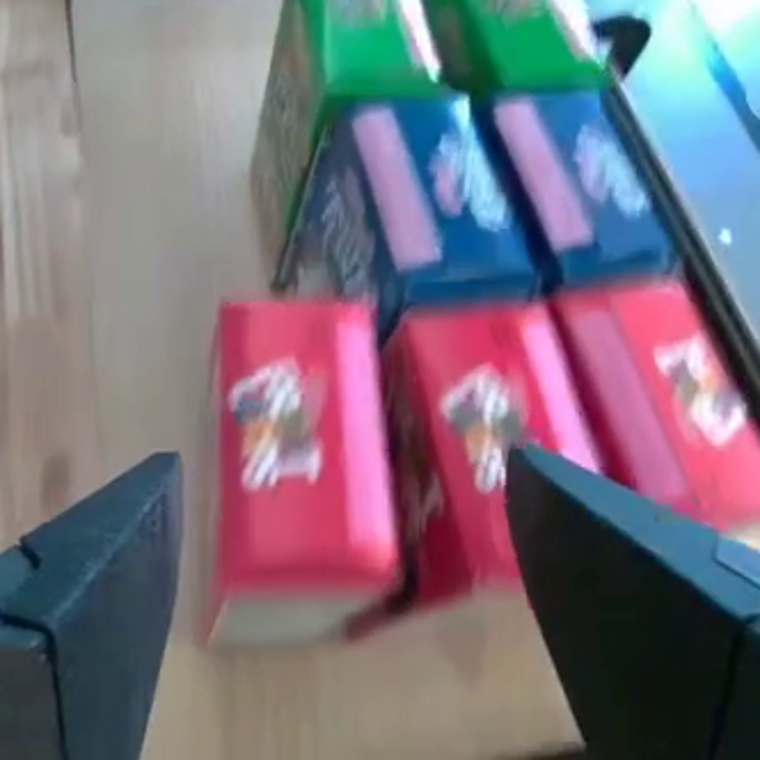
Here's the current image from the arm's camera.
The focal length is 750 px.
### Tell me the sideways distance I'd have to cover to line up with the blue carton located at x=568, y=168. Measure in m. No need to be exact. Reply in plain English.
The side-to-side move that centers the gripper on the blue carton located at x=568, y=168 is 0.08 metres to the right.

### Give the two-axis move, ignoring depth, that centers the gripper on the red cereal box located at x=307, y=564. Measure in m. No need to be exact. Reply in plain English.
To aim the arm at the red cereal box located at x=307, y=564, jog it 0.01 metres to the left and 0.04 metres down.

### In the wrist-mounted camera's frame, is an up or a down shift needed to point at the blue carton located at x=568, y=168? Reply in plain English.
Aiming the end effector at the blue carton located at x=568, y=168 requires, in the camera image, a move up.

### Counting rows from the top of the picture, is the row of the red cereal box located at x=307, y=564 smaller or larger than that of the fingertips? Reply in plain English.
The row number is larger for the red cereal box located at x=307, y=564.

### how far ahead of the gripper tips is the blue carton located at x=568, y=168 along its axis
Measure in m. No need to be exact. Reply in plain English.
The axial distance from the jaws to the blue carton located at x=568, y=168 is 0.14 metres.

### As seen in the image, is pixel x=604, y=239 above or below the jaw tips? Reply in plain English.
In the image, pixel x=604, y=239 is above the jaw tips.

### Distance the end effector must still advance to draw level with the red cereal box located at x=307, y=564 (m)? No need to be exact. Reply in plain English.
Ignoring sideways offset, the red cereal box located at x=307, y=564 is ahead of the fingertips along the gripper's axis by 0.04 metres.

